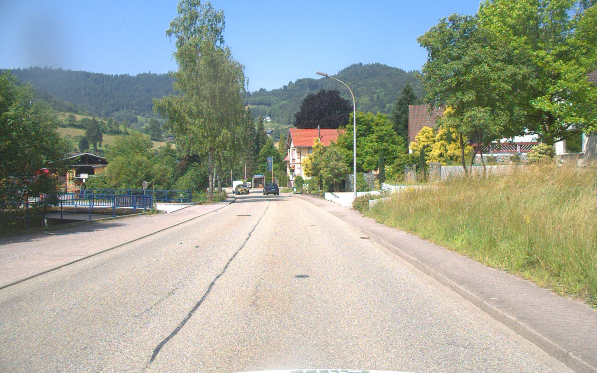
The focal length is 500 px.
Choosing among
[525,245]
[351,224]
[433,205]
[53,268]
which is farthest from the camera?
[351,224]

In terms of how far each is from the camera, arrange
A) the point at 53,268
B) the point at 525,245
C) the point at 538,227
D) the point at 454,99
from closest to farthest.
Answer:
the point at 538,227
the point at 525,245
the point at 53,268
the point at 454,99

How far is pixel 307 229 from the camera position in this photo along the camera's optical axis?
17238mm

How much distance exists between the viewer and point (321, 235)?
15223 mm

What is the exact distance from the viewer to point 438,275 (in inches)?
330

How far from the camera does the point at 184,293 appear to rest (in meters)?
7.15

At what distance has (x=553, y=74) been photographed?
25612mm

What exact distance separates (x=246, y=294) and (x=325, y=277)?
174 cm

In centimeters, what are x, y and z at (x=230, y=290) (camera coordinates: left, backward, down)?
(106, -732, 149)

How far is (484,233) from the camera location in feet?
33.4

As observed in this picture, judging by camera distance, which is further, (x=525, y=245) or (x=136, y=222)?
(x=136, y=222)

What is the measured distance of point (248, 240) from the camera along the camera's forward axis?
45.6 feet

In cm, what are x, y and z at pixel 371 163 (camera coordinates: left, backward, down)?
(-741, -5452, -204)

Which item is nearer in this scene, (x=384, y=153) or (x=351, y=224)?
(x=351, y=224)

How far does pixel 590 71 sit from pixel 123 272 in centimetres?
2418

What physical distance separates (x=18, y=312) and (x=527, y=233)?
7.67 metres

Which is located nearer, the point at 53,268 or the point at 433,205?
the point at 53,268

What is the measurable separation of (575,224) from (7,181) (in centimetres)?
2247

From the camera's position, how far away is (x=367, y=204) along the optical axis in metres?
24.8

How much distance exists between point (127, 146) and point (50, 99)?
122ft

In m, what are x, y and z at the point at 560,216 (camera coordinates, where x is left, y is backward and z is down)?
(-4.20, -8.22, 0.51)

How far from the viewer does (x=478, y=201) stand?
13.8m

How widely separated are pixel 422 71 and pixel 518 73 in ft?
13.9
